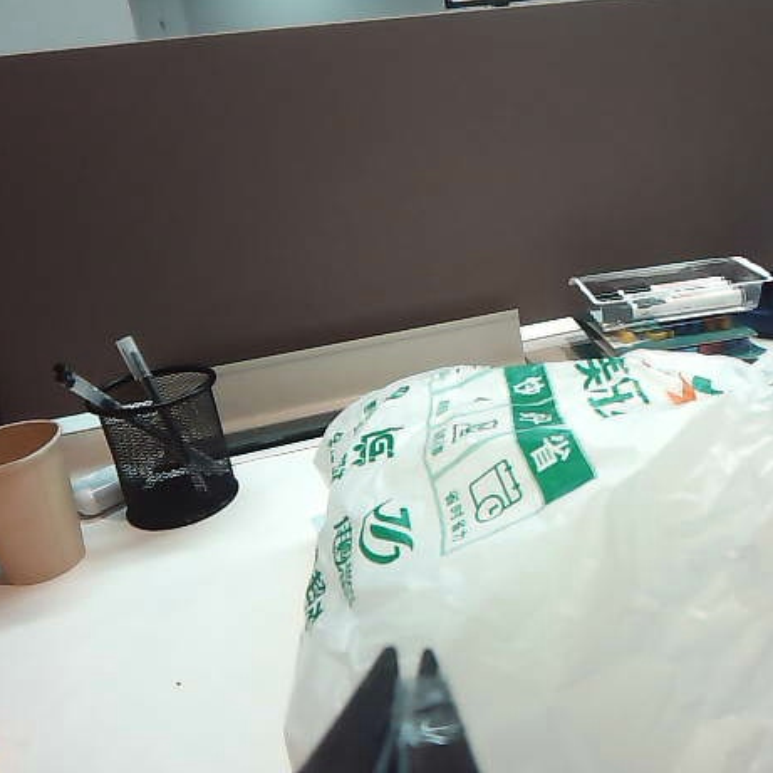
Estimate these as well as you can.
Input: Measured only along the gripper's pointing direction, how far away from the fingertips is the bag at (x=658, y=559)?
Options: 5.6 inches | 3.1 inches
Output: 5.6 inches
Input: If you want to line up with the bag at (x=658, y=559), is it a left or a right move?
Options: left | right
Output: right
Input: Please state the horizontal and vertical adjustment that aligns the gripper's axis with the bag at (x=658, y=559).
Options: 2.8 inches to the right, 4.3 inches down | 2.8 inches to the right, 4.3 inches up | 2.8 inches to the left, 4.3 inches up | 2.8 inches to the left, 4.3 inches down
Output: 2.8 inches to the right, 4.3 inches down
